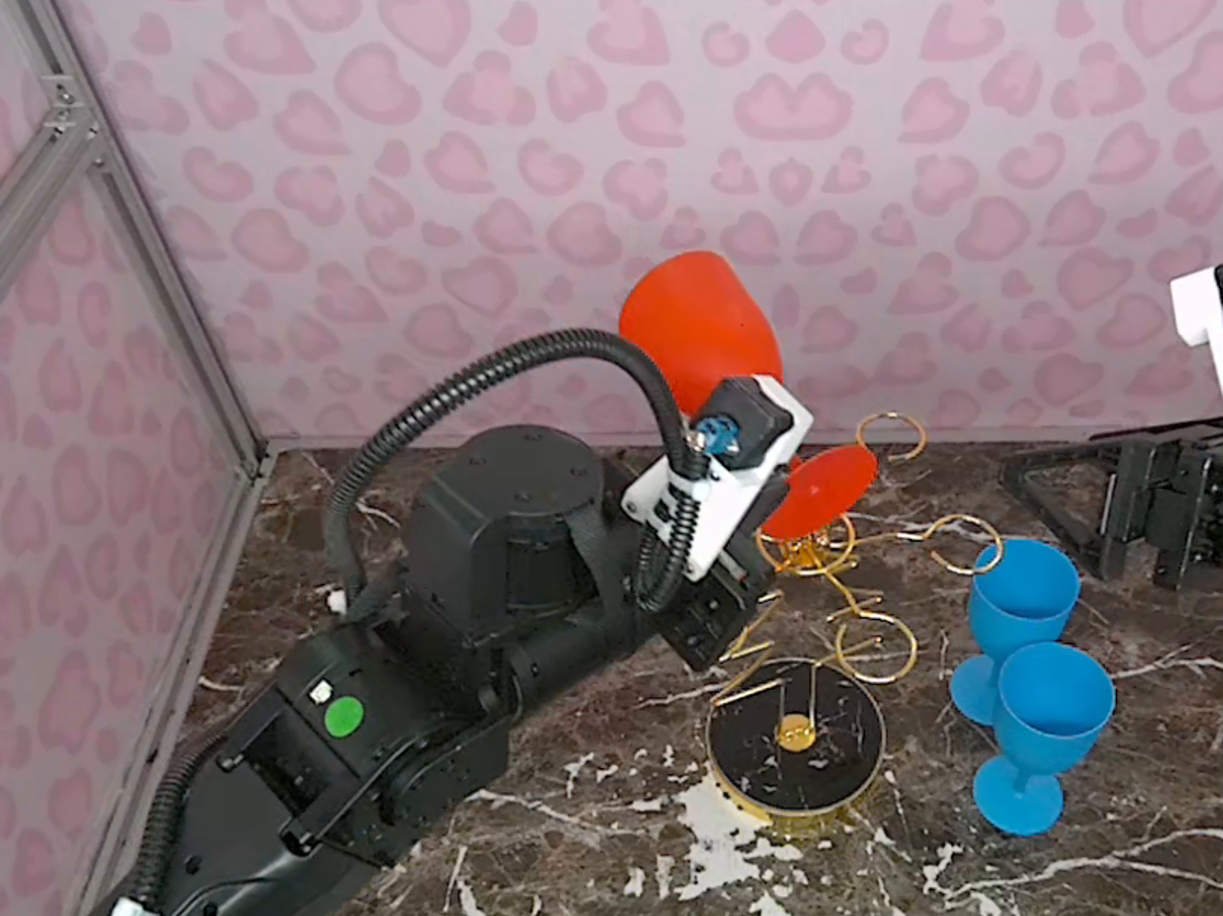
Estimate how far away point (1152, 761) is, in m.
0.985
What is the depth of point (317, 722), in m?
0.421
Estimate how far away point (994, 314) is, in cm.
115.4
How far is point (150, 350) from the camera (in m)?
1.090
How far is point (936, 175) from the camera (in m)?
1.029
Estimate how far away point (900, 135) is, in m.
1.005
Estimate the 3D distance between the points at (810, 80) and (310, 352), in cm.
58.3
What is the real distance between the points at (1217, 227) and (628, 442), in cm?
62.5
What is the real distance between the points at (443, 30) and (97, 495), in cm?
50.9
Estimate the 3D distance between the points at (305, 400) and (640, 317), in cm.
67.8
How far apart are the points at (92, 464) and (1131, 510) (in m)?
0.899
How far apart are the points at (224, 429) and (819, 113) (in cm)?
70.5
